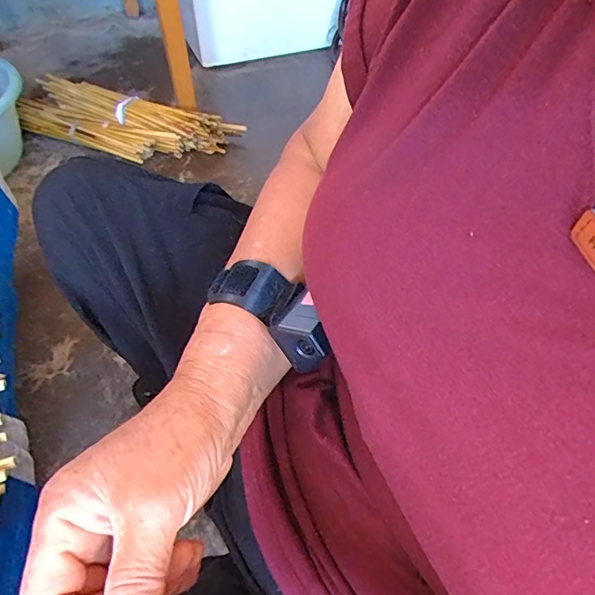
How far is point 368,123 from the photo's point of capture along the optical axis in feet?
0.704

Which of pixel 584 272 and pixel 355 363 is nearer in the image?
pixel 584 272

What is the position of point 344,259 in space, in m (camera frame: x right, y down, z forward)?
(0.021, -0.017, 0.213)

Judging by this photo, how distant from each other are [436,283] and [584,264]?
0.168 feet

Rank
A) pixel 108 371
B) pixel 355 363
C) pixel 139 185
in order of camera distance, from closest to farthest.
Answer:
pixel 355 363
pixel 139 185
pixel 108 371

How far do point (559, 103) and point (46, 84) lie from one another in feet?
4.913

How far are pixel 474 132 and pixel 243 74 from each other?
152.9cm

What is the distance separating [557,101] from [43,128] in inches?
55.26

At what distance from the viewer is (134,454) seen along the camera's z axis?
205 millimetres

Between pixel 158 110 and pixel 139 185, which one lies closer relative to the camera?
pixel 139 185

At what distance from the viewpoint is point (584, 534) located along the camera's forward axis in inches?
5.43

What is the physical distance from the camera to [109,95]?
1.312 m

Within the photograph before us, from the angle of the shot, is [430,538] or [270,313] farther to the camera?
[270,313]

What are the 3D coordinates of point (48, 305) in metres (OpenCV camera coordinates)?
(-0.490, 0.015, 0.922)

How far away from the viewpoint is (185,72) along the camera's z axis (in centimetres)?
126.3

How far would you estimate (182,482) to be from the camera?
0.656ft

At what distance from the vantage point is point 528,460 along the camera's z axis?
0.154 meters

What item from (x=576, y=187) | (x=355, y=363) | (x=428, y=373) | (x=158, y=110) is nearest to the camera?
(x=576, y=187)

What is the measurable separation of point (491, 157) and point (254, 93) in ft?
4.637

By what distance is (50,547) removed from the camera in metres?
0.188

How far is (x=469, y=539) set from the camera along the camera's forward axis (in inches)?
6.51

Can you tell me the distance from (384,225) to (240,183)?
1043 millimetres

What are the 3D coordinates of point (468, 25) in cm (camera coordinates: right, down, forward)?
(6.4, -10.3, 17.7)
